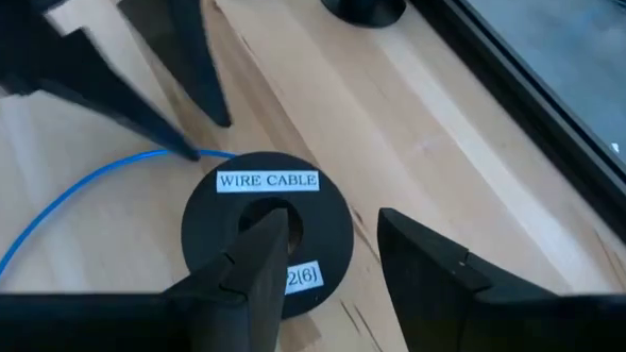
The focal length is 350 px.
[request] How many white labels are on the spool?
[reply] Two labels
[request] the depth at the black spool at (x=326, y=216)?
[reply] 5.0 in
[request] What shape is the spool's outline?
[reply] The spool's outline is round.
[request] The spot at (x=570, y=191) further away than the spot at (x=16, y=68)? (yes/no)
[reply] yes
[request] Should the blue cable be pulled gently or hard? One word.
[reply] Gently
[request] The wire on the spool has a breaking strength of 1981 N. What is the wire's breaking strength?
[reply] The wire's breaking strength is 1981 N.
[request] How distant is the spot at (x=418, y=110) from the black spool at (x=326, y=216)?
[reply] 4.5 in
